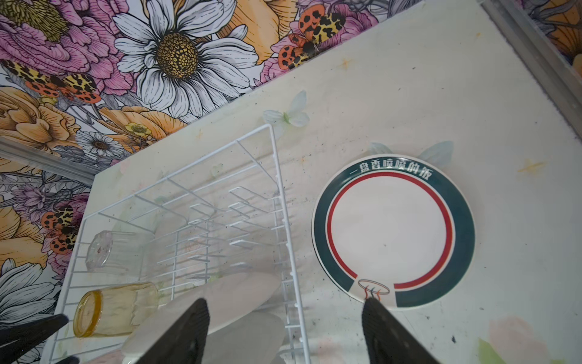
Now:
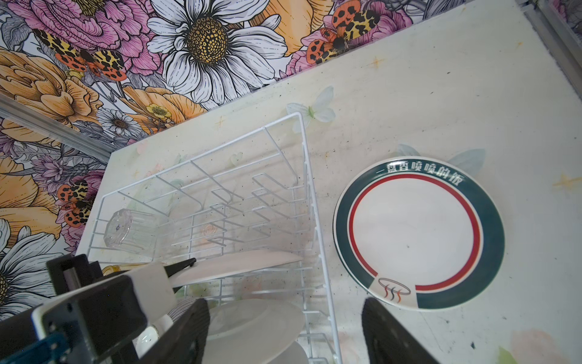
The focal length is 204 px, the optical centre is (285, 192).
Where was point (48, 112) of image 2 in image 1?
[25, 140]
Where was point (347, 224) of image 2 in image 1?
[325, 227]
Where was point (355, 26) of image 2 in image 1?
[322, 30]
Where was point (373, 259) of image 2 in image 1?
[352, 261]
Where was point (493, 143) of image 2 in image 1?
[459, 134]
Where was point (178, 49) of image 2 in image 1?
[149, 67]
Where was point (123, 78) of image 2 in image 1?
[97, 100]
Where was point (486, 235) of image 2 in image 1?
[458, 227]
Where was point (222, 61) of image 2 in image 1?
[195, 75]
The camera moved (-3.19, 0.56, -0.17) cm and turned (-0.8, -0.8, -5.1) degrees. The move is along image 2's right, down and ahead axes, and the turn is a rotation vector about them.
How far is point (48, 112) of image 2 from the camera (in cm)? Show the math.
In image 1: (25, 140)
Lens distortion: small
With the camera's turn undone = (25, 140) rotated by (0.8, 0.8, 5.1) degrees = (37, 115)
Disparity in x = 37 - 48 = -11 px
Pixels from centre = 37 - 285 = -248 px
Depth = (focal length × move right - pixels from centre × move ahead) / disparity = (204 × (-3.19) - (-248) × (-0.17)) / (-11) = (-650.76 - 42.16) / (-11) = -692.92 / (-11) = 63.0 cm
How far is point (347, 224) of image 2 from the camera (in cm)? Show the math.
In image 1: (325, 227)
Lens distortion: small
With the camera's turn undone = (325, 227) rotated by (0.8, 0.8, 5.1) degrees = (325, 228)
Disparity in x = 325 - 347 = -22 px
Pixels from centre = 325 - 285 = 40 px
Depth = (focal length × move right - pixels from centre × move ahead) / disparity = (204 × (-3.19) - 40 × (-0.17)) / (-22) = (-650.76 - (-6.8)) / (-22) = -643.96 / (-22) = 29.3 cm
